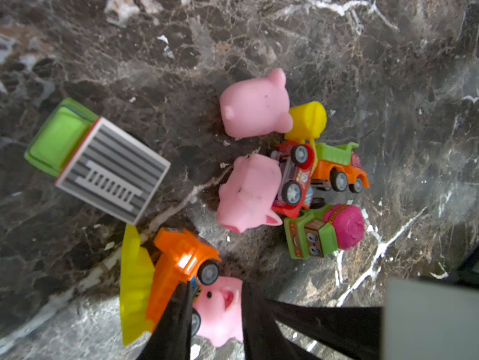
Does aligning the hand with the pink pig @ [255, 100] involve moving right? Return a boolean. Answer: True
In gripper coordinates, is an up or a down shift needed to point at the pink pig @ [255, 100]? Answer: up
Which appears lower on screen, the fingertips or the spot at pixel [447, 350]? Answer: The spot at pixel [447, 350]
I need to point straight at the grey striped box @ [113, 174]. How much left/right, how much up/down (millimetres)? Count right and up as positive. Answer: -37, 54
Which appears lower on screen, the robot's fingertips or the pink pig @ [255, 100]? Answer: The robot's fingertips
